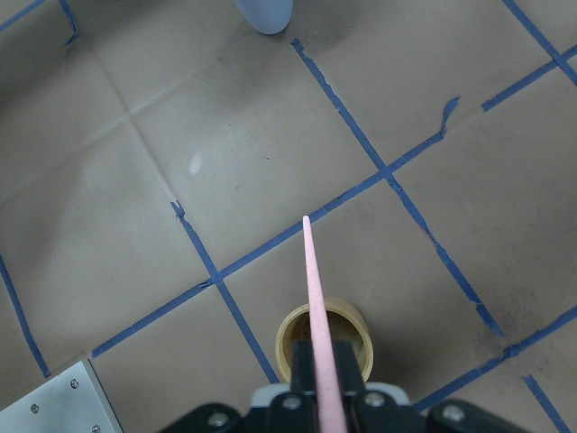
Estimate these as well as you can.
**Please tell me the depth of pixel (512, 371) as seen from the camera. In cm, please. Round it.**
about 45 centimeters

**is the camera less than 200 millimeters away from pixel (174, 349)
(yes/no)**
no

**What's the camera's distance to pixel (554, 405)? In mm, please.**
about 435 millimeters

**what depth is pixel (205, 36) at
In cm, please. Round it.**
about 56 centimeters

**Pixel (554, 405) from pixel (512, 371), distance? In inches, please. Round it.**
about 2 inches

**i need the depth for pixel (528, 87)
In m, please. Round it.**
about 0.49 meters

